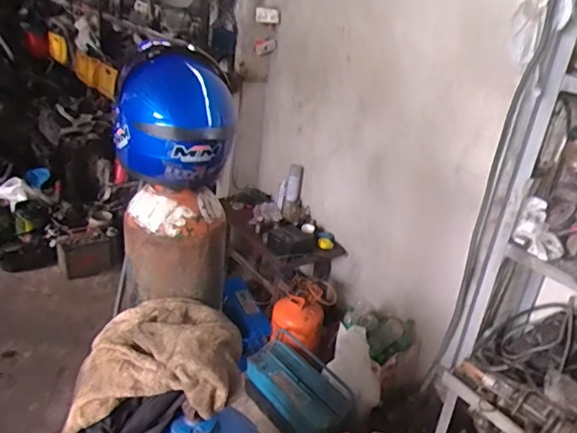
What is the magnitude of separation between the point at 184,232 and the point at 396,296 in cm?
157.2

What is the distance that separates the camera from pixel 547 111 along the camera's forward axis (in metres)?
1.368

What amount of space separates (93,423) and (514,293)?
144.7 cm

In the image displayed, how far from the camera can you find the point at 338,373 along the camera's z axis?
205.7 centimetres

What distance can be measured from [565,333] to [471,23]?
1144 mm

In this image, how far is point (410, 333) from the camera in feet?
7.435

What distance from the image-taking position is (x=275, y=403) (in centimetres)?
202.4

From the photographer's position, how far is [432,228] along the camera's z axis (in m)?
2.186

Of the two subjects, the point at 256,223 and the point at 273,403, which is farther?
the point at 256,223

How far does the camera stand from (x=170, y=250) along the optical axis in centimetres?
102.9

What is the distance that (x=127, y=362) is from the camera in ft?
3.059

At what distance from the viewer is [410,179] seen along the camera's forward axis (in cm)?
222.9

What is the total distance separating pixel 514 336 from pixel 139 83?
146.3cm

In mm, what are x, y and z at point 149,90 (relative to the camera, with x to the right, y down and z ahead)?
(-285, -258, 1038)

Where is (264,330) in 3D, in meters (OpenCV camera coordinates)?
(-0.109, 0.528, 2.339)

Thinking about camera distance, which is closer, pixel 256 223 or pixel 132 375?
pixel 132 375

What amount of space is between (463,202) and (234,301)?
1141mm

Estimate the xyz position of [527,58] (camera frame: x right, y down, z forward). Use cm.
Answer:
(62.4, -41.2, 132.2)

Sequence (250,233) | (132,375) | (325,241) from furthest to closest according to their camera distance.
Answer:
(250,233)
(325,241)
(132,375)

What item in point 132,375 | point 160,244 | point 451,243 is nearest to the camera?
point 132,375

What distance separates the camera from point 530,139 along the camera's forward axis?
55.50 inches

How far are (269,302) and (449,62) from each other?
1298 mm

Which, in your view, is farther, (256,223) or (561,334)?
(256,223)
